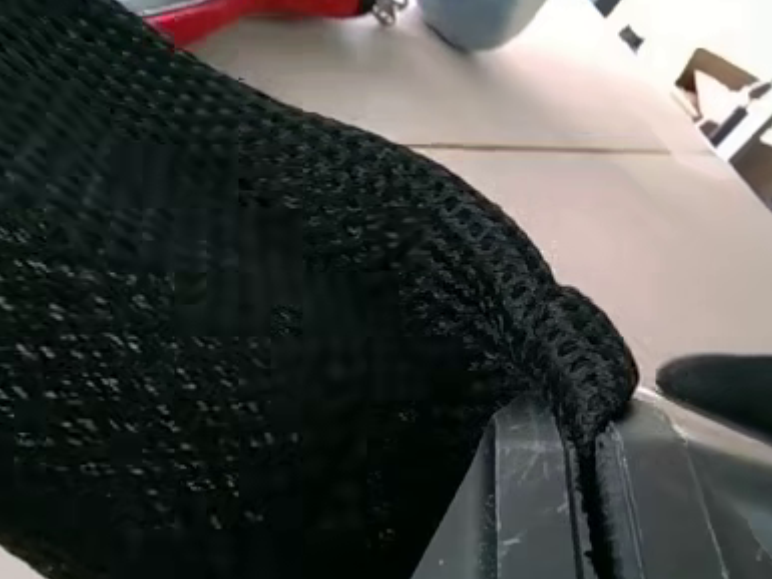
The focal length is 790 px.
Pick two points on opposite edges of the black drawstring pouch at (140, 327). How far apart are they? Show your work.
Real size ~ 7.8 cm
Edges: (9, 550), (274, 101)
Apparent size = sqrt((274 - 9)**2 + (550 - 101)**2) = 521 px
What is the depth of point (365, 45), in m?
0.35
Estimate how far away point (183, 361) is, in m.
0.10
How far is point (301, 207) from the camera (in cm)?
11.4
